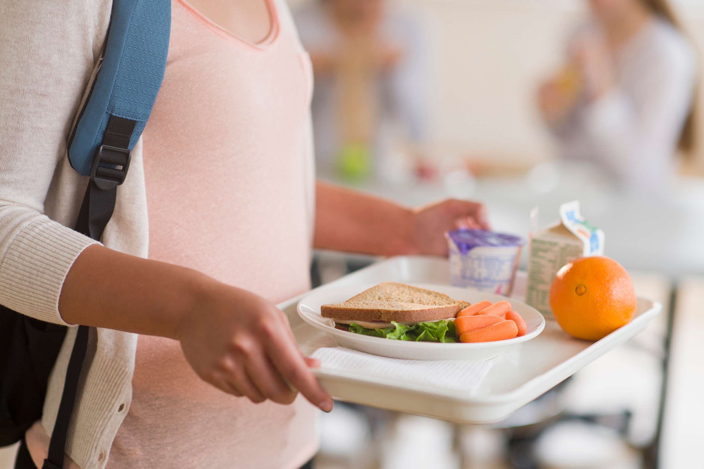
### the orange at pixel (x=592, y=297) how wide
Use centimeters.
Around 7.7 cm across.

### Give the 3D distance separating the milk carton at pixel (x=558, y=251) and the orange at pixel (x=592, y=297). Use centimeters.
About 10.2 cm.

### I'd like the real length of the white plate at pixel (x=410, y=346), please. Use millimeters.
Maybe 201 mm.

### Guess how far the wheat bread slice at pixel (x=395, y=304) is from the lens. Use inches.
32.8 in, roughly.

